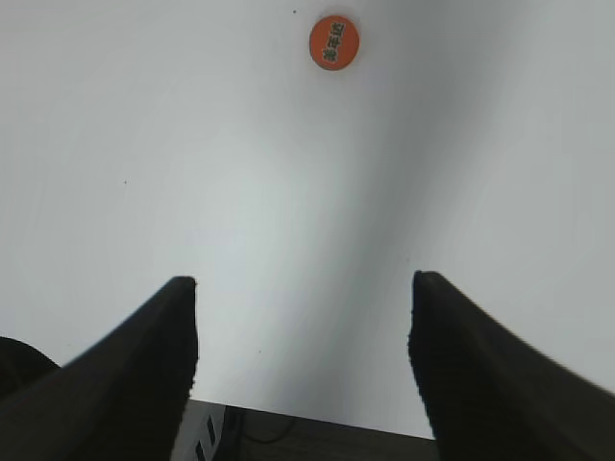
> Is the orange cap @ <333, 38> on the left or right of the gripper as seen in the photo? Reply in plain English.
Relative to the gripper, the orange cap @ <333, 38> is on the right.
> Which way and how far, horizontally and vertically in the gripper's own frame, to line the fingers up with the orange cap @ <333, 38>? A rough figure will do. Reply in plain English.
To line the gripper up with the orange cap @ <333, 38> in its own frame, it should move 0.02 metres to the right and 0.05 metres up.
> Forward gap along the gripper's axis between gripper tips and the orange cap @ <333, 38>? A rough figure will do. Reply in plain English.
The approach depth from the fingertips to the orange cap @ <333, 38> is about 0.18 metres.
